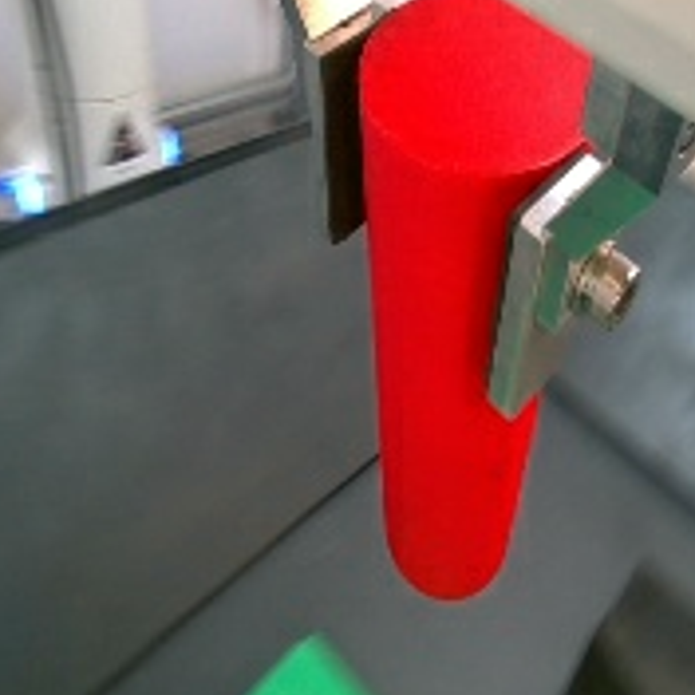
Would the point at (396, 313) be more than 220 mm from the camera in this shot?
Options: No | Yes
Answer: No
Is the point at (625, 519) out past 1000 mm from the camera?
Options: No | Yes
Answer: No
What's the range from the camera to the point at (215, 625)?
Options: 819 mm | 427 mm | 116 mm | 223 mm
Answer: 427 mm
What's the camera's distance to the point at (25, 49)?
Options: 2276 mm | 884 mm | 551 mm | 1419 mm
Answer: 551 mm
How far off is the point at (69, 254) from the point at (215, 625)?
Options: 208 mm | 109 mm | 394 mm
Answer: 208 mm
